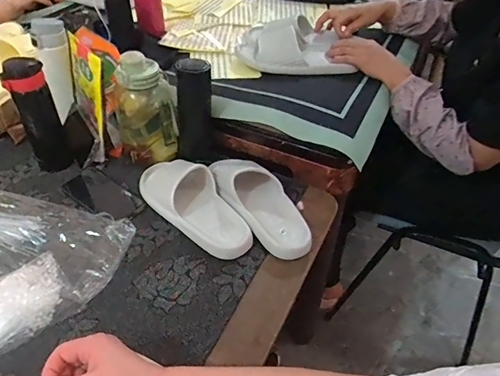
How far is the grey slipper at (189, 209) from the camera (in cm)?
71.6
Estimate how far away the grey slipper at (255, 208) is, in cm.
71.8
